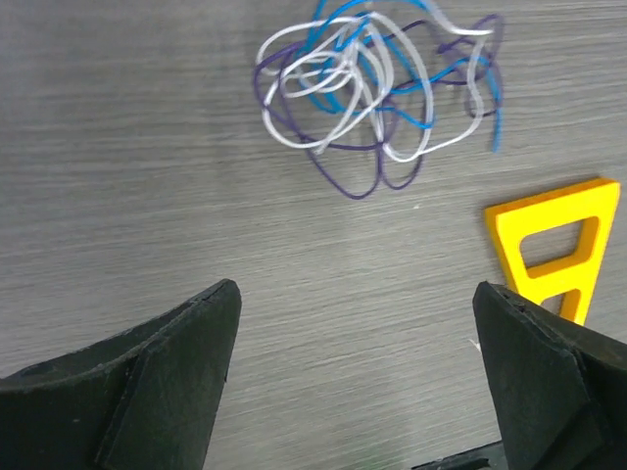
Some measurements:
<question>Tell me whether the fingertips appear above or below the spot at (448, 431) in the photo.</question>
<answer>above</answer>
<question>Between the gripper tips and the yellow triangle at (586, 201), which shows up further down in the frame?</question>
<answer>the gripper tips</answer>
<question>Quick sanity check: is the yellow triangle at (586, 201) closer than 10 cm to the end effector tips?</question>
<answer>no</answer>
